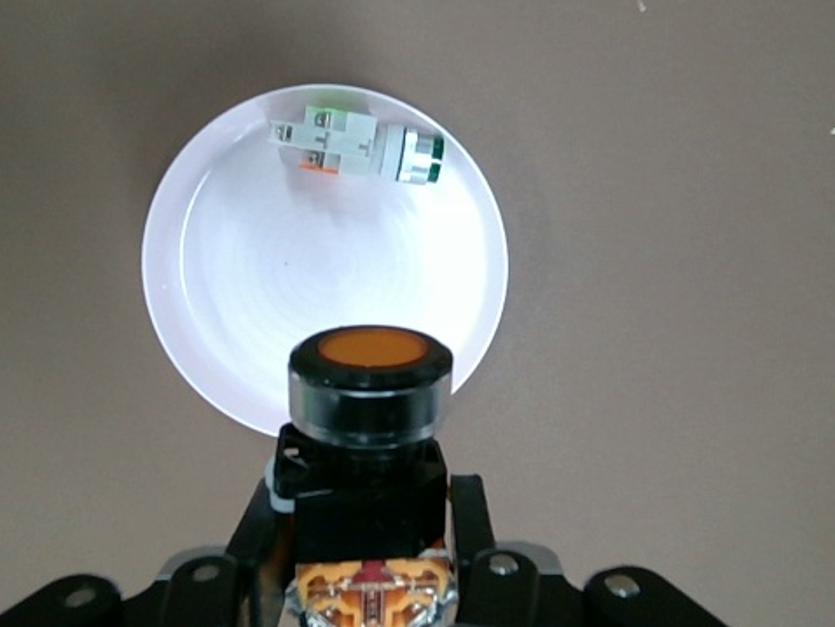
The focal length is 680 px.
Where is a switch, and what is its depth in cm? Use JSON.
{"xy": [367, 428], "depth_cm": 13.0}
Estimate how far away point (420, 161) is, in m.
0.323
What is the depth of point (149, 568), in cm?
38.0
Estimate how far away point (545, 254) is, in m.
0.366
